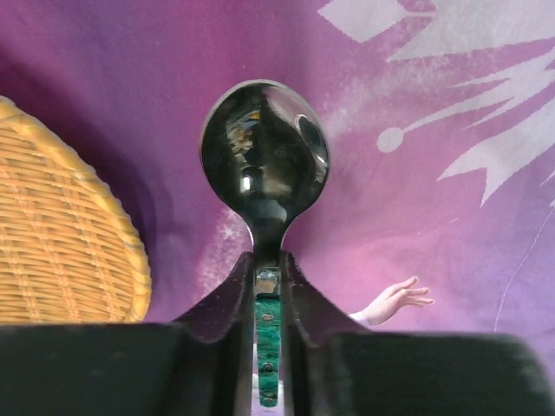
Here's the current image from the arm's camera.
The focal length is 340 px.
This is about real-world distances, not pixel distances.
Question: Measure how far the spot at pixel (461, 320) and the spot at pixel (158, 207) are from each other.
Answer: 16.6 centimeters.

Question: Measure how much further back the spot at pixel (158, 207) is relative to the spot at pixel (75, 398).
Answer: 12.7 centimeters.

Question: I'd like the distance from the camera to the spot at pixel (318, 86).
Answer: 11.9 centimeters.

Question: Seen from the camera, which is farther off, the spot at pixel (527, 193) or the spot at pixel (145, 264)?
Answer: The spot at pixel (145, 264).

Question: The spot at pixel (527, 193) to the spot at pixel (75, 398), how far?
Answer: 15.9 centimeters.

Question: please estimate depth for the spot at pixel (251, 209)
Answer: 12.2 centimeters.

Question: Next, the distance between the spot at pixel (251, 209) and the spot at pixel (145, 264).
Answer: 6.8 centimeters.

